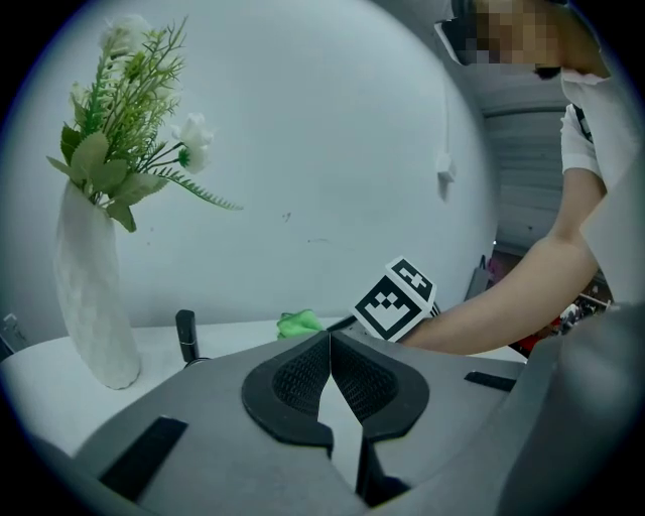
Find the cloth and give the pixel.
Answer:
(299, 325)

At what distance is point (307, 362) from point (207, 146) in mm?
210

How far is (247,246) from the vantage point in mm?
255

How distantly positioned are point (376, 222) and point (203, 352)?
0.43 meters

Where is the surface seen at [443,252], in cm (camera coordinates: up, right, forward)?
(2.5, 52.7, 59.1)

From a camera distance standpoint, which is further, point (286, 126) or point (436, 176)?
point (436, 176)

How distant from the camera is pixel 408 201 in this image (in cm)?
41.1

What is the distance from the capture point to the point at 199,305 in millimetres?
231

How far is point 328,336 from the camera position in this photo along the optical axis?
0.10 metres

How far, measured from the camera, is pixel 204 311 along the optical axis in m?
0.24

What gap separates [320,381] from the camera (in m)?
0.09

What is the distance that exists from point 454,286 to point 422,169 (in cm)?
74.7

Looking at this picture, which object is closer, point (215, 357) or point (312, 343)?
point (312, 343)

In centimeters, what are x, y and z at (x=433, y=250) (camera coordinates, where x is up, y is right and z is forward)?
(3.1, 42.8, 54.0)

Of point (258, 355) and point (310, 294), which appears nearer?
point (258, 355)

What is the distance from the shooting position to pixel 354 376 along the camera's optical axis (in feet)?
0.25

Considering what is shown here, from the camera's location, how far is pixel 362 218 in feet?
1.15

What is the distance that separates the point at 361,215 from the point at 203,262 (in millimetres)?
341
